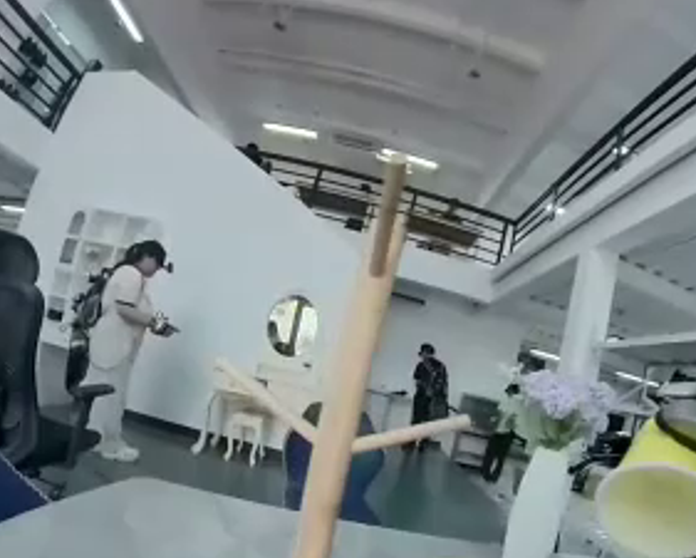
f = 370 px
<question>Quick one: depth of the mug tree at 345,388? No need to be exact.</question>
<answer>19 centimeters.</answer>
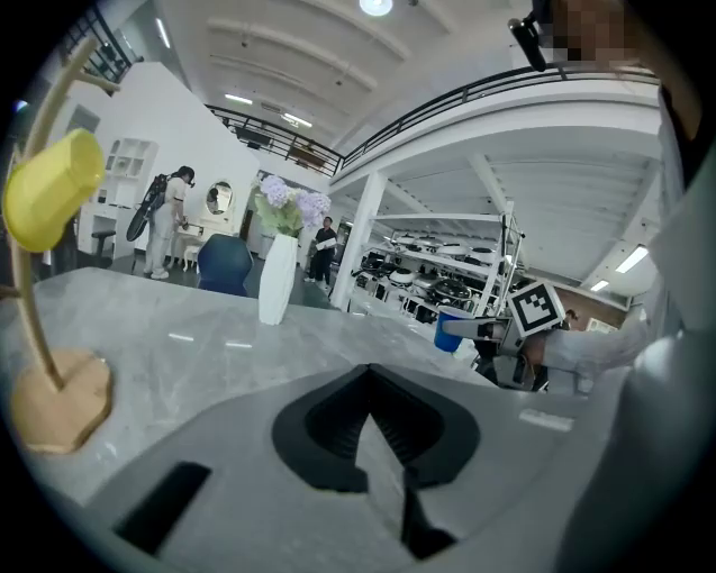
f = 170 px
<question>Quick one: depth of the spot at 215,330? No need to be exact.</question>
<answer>28 centimeters.</answer>
